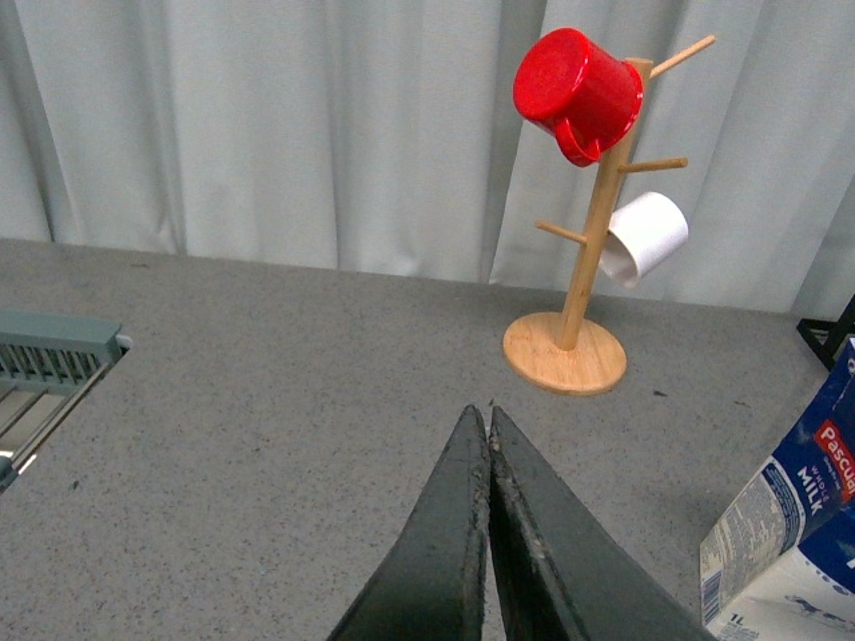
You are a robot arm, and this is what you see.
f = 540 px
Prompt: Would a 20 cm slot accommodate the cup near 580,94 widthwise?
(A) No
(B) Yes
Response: B

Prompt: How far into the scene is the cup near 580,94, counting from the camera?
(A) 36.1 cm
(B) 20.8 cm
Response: A

